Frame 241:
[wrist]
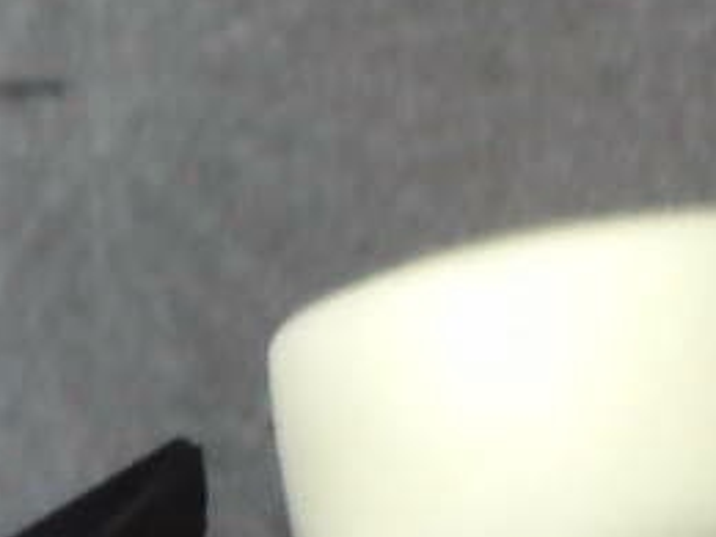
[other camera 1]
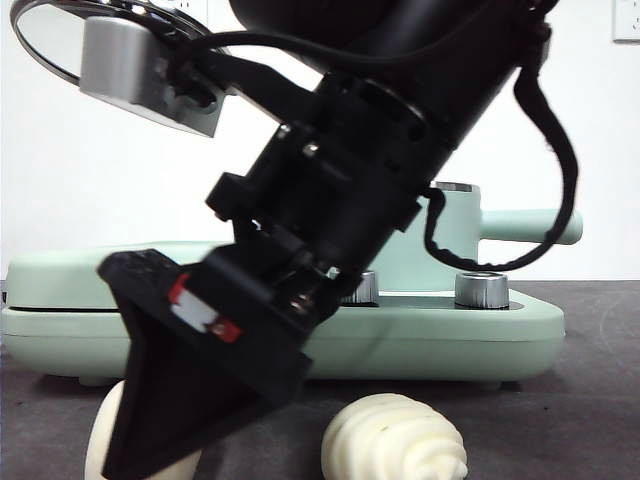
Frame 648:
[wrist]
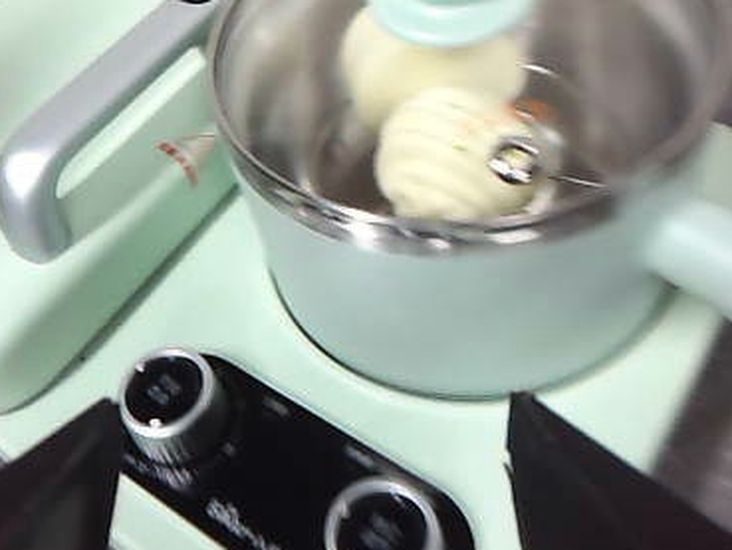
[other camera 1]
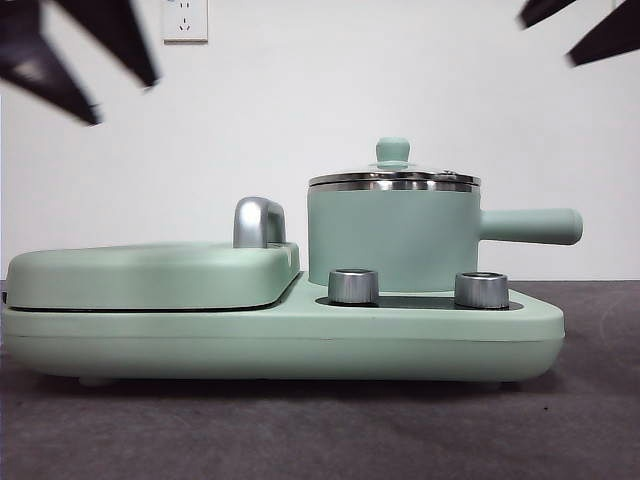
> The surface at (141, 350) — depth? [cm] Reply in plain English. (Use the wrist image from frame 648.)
Measured from the camera, the surface at (141, 350) is 32.7 cm away.
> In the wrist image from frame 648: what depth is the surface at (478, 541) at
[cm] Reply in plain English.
The photo places the surface at (478, 541) at a depth of 27.5 cm.
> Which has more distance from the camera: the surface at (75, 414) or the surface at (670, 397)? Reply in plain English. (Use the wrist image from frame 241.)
In terms of distance to the camera, between the surface at (670, 397) and the surface at (75, 414) the larger belongs to the surface at (75, 414).
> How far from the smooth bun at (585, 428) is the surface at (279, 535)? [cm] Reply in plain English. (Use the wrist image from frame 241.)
From the surface at (279, 535) to the smooth bun at (585, 428) it is 5.0 cm.
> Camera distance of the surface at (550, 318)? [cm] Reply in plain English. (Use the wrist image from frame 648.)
The z-distance from the camera to the surface at (550, 318) is 26.8 cm.
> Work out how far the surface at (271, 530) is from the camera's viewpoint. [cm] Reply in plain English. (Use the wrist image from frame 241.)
The camera is separated from the surface at (271, 530) by 15.0 cm.
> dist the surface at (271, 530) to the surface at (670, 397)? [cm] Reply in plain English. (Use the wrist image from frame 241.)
As the crow flies, the surface at (271, 530) to the surface at (670, 397) is 5.6 cm.
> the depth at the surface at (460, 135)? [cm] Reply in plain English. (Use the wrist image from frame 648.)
The range from the camera to the surface at (460, 135) is 28.1 cm.
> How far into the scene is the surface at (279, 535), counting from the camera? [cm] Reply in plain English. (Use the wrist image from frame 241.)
The surface at (279, 535) is at a depth of 15.0 cm.
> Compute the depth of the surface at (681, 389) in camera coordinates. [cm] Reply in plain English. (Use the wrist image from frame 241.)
The distance between the lens and the surface at (681, 389) is 11.3 cm.
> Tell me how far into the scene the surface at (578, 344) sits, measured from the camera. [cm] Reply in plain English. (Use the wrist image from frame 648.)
The depth at the surface at (578, 344) is 28.6 cm.
